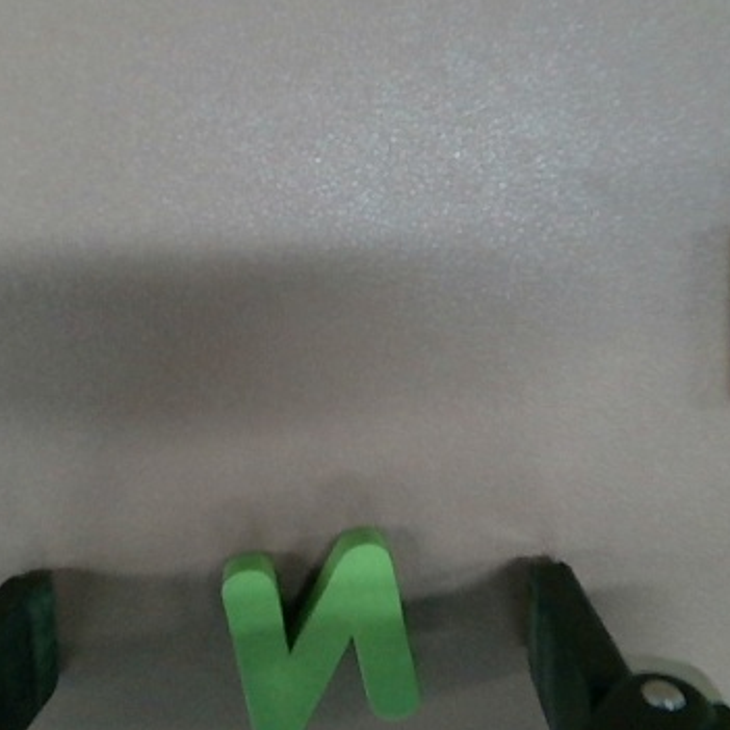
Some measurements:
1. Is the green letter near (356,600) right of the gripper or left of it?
right
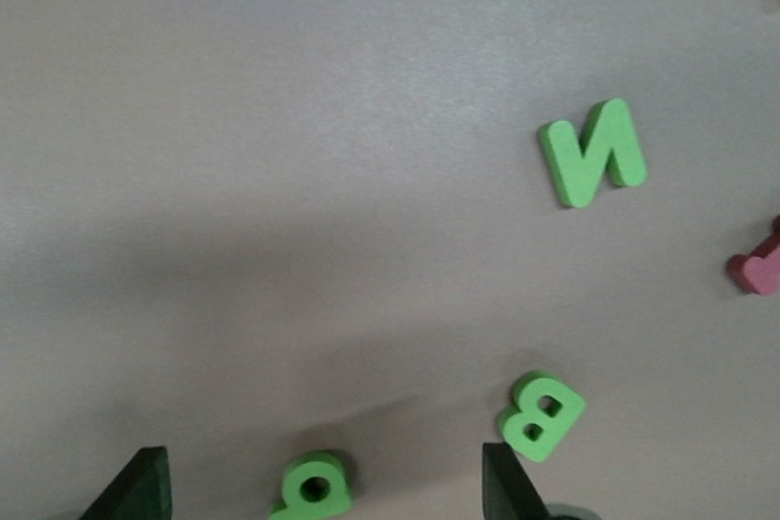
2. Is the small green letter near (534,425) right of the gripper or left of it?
right
